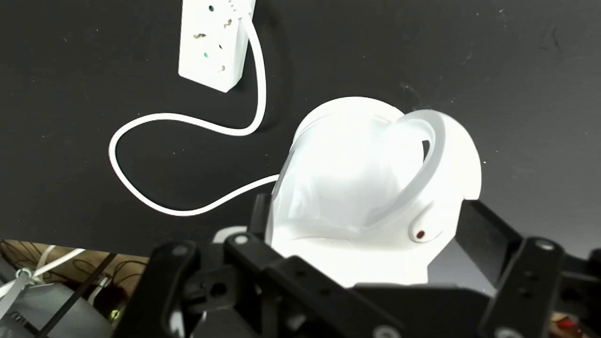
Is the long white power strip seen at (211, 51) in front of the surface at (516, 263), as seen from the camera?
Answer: No
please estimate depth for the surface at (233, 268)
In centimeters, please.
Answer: 11.1
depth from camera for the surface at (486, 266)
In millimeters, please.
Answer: 136
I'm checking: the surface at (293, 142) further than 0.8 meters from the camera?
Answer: No
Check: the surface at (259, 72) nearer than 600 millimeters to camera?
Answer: Yes
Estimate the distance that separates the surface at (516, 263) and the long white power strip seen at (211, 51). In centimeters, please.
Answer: 28.4
